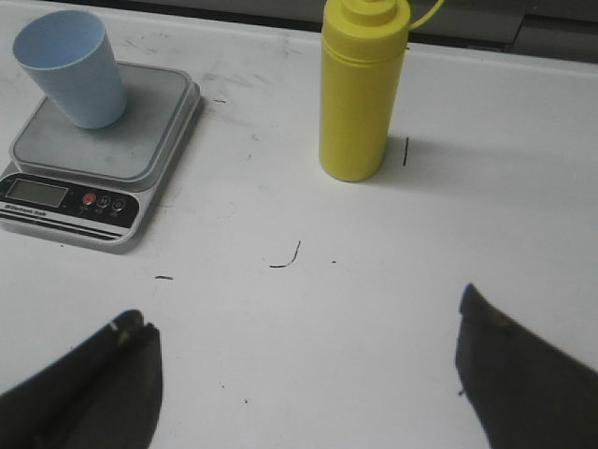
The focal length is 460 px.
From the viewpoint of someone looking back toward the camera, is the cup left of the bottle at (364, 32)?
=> no
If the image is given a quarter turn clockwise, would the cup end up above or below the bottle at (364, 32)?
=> above
